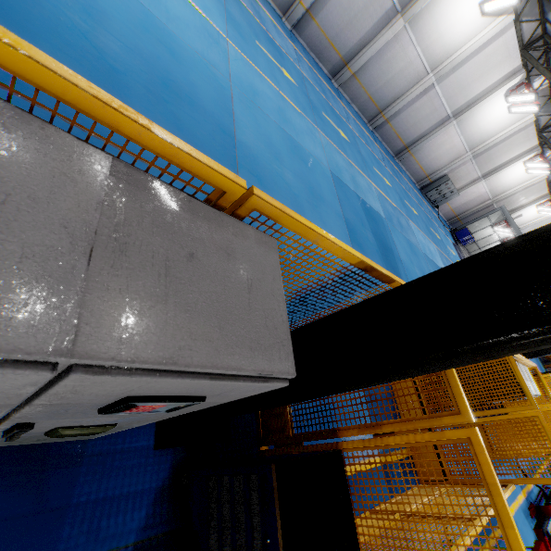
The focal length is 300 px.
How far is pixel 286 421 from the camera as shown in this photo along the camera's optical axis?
10.4 feet

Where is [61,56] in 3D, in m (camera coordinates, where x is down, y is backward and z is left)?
(-2.72, -3.72, 2.67)

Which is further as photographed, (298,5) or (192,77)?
(298,5)

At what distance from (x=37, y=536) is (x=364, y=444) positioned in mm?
2412

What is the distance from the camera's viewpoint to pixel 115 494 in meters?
2.27

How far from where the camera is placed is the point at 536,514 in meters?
10.1

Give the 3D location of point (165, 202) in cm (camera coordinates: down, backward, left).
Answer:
(-23, -94, 35)

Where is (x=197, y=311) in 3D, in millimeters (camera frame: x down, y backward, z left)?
(104, -849, 224)

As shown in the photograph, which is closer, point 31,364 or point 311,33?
point 31,364

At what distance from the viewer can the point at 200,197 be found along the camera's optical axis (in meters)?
4.48

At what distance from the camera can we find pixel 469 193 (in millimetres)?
26437

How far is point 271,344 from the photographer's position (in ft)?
3.32

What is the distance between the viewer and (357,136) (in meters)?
15.4

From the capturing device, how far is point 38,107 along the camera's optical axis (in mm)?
3200

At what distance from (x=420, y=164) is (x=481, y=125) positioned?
4.17 meters

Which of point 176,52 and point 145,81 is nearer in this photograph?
point 145,81

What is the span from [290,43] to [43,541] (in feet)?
54.5

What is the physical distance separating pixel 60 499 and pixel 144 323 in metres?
2.30

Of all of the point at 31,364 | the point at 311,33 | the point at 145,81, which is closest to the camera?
the point at 31,364

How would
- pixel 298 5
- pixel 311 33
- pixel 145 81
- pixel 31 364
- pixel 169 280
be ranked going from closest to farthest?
1. pixel 31 364
2. pixel 169 280
3. pixel 145 81
4. pixel 298 5
5. pixel 311 33

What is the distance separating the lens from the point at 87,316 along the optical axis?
637 millimetres

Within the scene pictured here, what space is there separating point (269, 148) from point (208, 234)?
6.63 m

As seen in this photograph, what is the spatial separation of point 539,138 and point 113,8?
28497 millimetres
